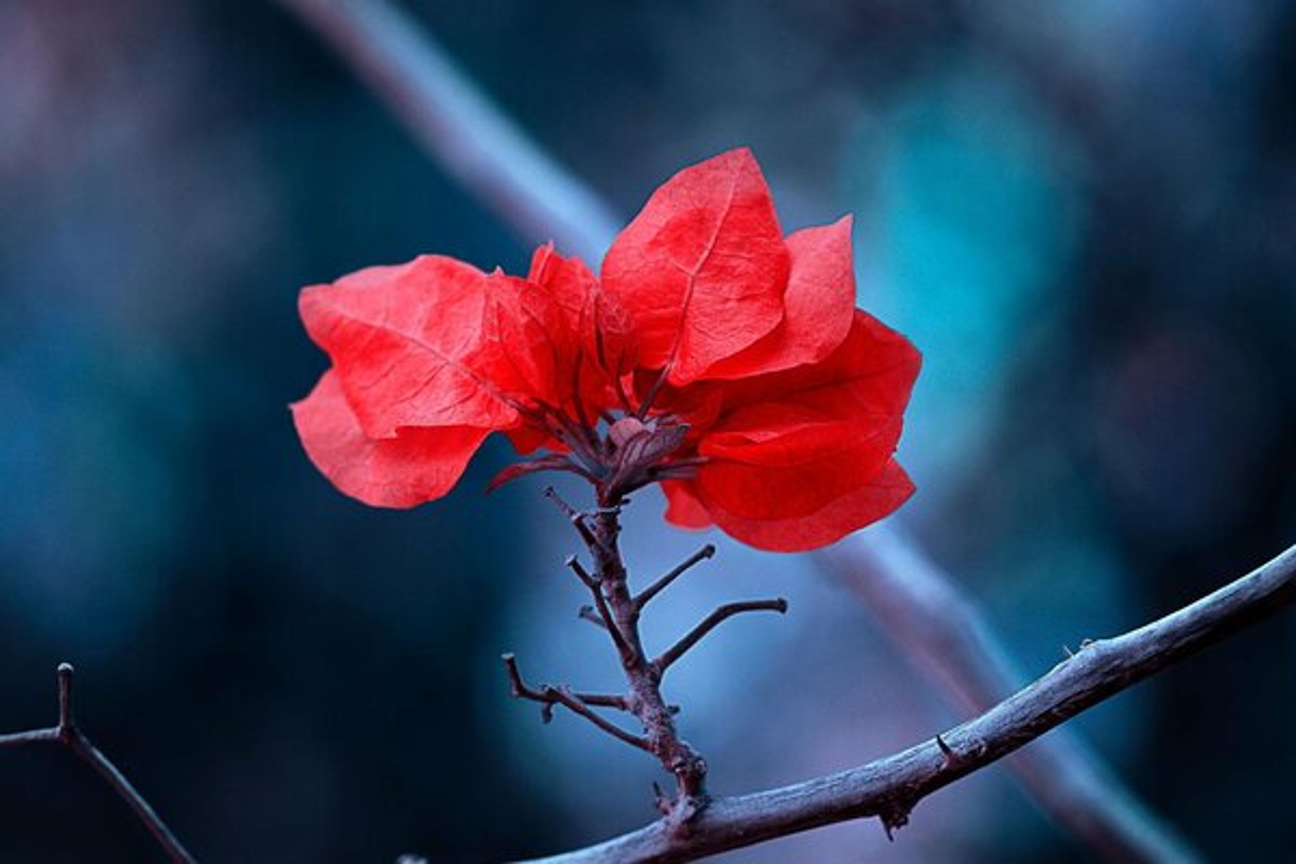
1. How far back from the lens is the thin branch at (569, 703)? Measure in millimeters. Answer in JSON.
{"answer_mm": 271}
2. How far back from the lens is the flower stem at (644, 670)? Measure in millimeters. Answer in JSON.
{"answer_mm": 282}
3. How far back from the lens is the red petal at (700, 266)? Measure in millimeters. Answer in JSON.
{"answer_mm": 298}
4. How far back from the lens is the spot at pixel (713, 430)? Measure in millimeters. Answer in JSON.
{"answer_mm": 301}
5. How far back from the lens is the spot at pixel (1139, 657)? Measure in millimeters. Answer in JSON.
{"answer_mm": 265}
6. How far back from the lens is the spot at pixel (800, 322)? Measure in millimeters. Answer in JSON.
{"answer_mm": 292}
